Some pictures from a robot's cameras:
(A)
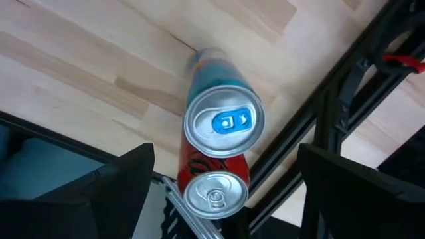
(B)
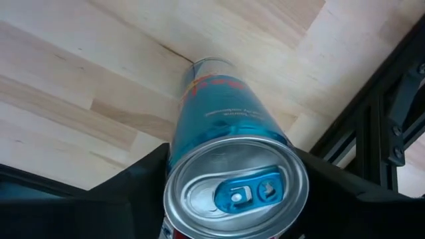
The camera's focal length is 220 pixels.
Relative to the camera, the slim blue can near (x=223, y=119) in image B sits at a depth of 3.0 inches.
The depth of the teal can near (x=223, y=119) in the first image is 5.4 inches.
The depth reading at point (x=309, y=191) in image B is 3.1 inches.
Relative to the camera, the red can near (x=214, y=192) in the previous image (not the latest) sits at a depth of 7.0 inches.
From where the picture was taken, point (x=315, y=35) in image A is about 9.7 inches away.
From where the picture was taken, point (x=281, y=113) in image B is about 8.5 inches away.
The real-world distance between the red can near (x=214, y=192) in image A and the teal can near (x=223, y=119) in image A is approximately 2.9 inches.
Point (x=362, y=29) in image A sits 9.7 inches from the camera.
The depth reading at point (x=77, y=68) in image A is 9.6 inches.
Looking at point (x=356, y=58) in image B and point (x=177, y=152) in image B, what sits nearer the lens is point (x=177, y=152) in image B.
